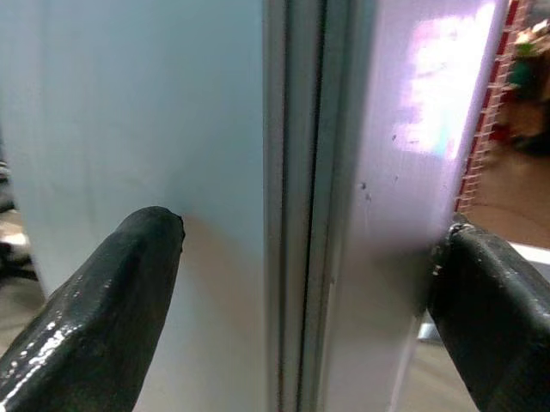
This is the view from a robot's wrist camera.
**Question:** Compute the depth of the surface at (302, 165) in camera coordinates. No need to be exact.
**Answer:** 8 cm

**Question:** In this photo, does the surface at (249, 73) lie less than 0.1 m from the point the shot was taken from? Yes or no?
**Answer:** yes

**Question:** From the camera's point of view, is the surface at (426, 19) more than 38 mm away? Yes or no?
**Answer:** yes

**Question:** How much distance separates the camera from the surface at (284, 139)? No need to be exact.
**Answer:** 8 cm

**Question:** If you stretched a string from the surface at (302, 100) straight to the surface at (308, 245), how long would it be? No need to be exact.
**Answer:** 3 cm

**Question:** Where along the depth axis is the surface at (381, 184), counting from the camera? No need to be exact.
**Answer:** 7 cm

